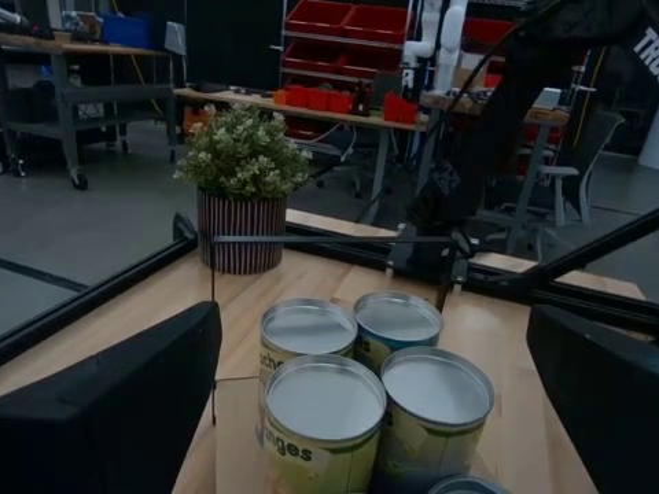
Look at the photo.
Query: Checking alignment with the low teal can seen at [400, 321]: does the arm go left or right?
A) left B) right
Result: B
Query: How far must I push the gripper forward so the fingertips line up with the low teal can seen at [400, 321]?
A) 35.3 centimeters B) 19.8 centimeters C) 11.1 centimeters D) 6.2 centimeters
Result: B
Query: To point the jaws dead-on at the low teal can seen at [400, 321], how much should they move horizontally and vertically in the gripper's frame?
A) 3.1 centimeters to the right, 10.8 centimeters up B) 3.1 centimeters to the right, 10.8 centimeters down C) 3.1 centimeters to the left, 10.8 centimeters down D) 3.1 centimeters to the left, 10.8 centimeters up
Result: B
